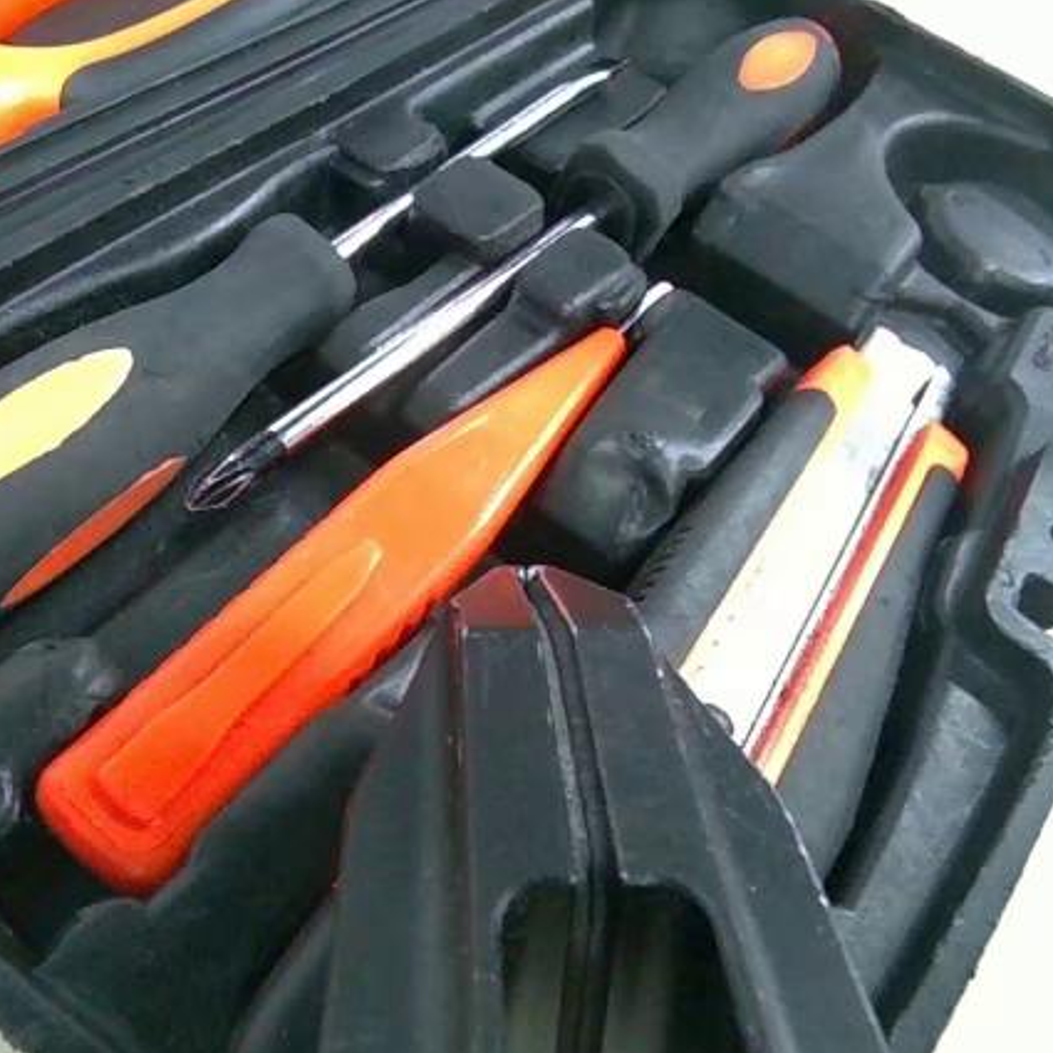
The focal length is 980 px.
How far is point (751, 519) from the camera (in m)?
0.128
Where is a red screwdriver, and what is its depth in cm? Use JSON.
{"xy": [328, 603], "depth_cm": 11.2}
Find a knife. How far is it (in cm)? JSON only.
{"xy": [821, 553], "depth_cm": 12.7}
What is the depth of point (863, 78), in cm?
20.6
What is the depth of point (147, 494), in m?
0.121
